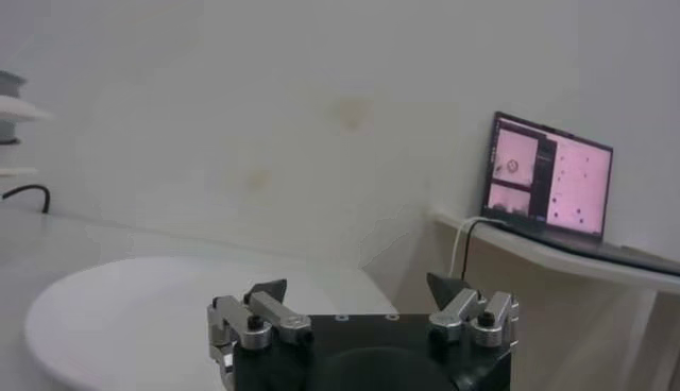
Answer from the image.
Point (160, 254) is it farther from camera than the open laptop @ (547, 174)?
No.

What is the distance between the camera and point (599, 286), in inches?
~36.8in.

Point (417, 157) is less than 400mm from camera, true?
No.

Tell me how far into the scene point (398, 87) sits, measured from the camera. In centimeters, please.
~77.1cm.

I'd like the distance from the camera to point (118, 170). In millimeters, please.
~660mm.

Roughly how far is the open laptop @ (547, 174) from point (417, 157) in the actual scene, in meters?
~0.335m.

